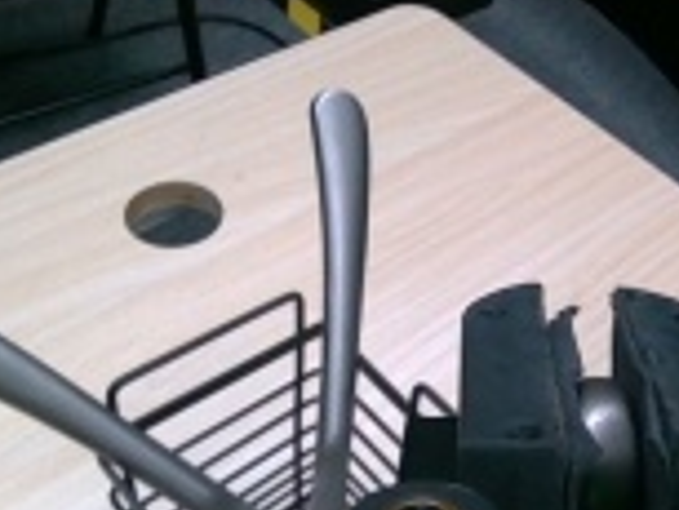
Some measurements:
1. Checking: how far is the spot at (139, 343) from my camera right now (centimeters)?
46.6 centimeters from the camera.
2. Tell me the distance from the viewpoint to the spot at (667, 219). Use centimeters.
I'd say 53.7 centimeters.
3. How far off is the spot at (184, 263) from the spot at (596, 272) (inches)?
About 8.4 inches.
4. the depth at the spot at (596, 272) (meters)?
Roughly 0.505 meters from the viewpoint.
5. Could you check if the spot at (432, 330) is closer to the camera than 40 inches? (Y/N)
Y
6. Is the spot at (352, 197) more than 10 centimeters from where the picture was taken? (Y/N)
Y
